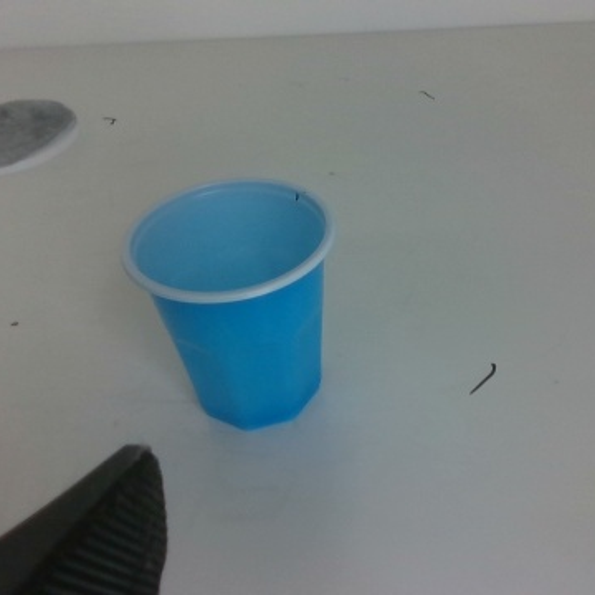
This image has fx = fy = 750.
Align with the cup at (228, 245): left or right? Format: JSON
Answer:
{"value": "left"}
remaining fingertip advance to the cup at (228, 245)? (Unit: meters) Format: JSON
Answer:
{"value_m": 0.183}
